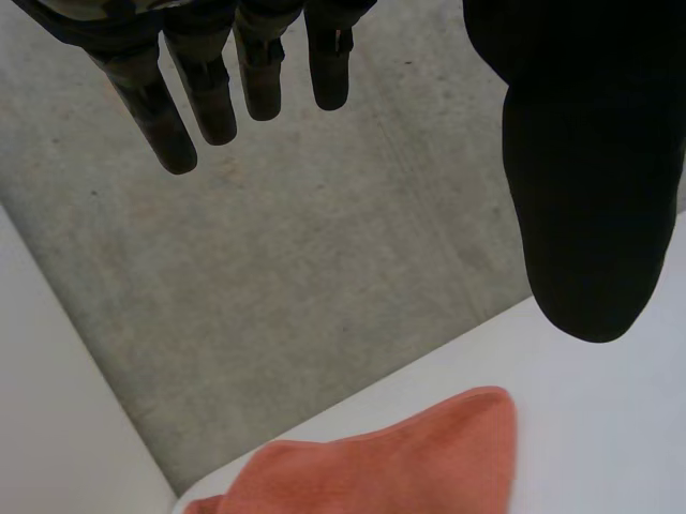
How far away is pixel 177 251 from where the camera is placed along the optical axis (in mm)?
646

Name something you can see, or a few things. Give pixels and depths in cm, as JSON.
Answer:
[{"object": "orange cloth", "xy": [397, 465], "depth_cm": 40.5}]

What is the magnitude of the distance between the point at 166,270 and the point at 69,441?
0.839ft

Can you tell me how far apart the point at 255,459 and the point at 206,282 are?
0.959 feet

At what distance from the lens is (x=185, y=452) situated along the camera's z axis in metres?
0.67

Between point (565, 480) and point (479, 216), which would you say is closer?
point (565, 480)

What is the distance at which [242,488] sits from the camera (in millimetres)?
428

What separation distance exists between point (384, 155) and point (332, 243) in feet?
0.53

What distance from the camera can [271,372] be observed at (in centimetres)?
66.7

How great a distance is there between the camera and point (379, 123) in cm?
65.9

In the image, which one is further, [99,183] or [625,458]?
[99,183]

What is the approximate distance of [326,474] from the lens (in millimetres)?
432

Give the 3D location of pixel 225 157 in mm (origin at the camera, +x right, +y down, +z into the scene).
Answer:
(-181, -158, 643)

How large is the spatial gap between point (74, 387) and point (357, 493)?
42.6 centimetres

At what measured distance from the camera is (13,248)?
604 mm

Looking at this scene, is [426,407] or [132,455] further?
[132,455]

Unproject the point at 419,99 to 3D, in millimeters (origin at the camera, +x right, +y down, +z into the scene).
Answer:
(119, -255, 661)

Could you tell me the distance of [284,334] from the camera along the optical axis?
66.5 cm
